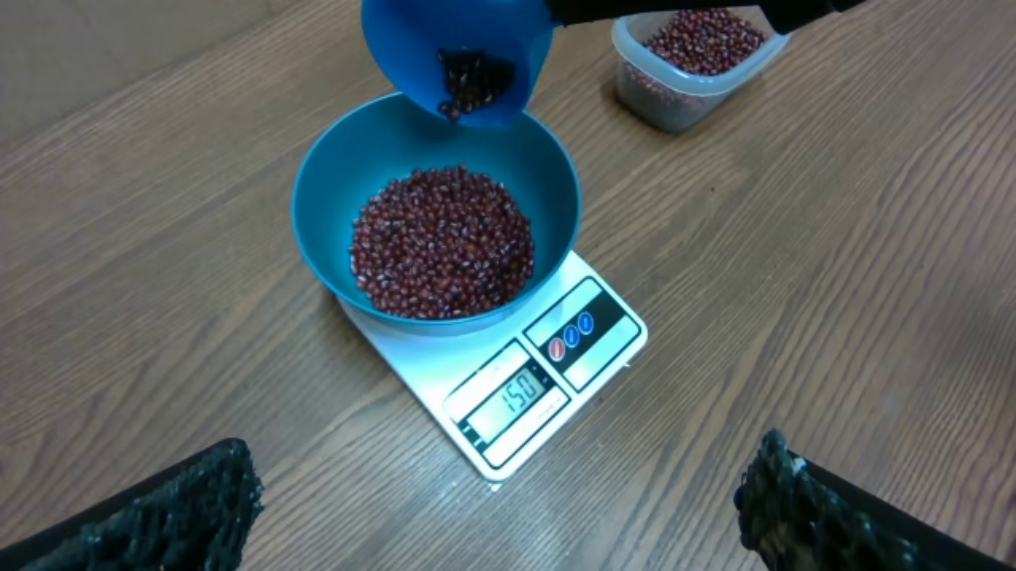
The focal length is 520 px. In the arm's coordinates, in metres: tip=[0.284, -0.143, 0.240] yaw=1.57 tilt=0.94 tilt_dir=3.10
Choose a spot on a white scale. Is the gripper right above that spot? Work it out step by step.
White scale: at (502, 379)
Going straight down, the gripper lands at: (486, 531)
Gap right in the image ≈ 0.008 m
Gap up in the image ≈ 0.090 m
Image right, in the arm's axes = (cos(yaw), sin(yaw)) = (cos(1.57), sin(1.57)) = (0.001, 1.000)
Image up, in the arm's axes = (-sin(yaw), cos(yaw)) = (-1.000, 0.001)
Move = gap right × image right + gap up × image up = 0.008 × (0.001, 1.000) + 0.090 × (-1.000, 0.001) = (-0.090, 0.008) m
Goal = tip + move = (0.284, -0.143) + (-0.090, 0.008) = (0.194, -0.135) m
Length of the move = √((-0.090)² + 0.008²) = 0.090 m
Lined up (within 0.02 m)? 0.090 ≥ 0.02, so no
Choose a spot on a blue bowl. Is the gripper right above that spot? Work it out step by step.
Blue bowl: at (389, 140)
Going straight down, the gripper lands at: (486, 531)
Gap right in the image ≈ -0.073 m
Gap up in the image ≈ 0.237 m
Image right, in the arm's axes = (cos(yaw), sin(yaw)) = (cos(1.57), sin(1.57)) = (0.001, 1.000)
Image up, in the arm's axes = (-sin(yaw), cos(yaw)) = (-1.000, 0.001)
Move = gap right × image right + gap up × image up = -0.073 × (0.001, 1.000) + 0.237 × (-1.000, 0.001) = (-0.237, -0.073) m
Goal = tip + move = (0.284, -0.143) + (-0.237, -0.073) = (0.047, -0.216) m
Length of the move = √((-0.237)² + (-0.073)²) = 0.248 m
Lined up (within 0.02 m)? 0.248 ≥ 0.02, so no
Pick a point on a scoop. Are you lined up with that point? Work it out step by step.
Scoop: at (415, 29)
Going straight down, the gripper lands at: (486, 531)
Gap right in the image ≈ -0.043 m
Gap up in the image ≈ 0.213 m
Image right, in the arm's axes = (cos(yaw), sin(yaw)) = (cos(1.57), sin(1.57)) = (0.001, 1.000)
Image up, in the arm's axes = (-sin(yaw), cos(yaw)) = (-1.000, 0.001)
Move = gap right × image right + gap up × image up = -0.043 × (0.001, 1.000) + 0.213 × (-1.000, 0.001) = (-0.213, -0.043) m
Goal = tip + move = (0.284, -0.143) + (-0.213, -0.043) = (0.071, -0.186) m
Length of the move = √((-0.213)² + (-0.043)²) = 0.217 m
Lined up (within 0.02 m)? 0.217 ≥ 0.02, so no
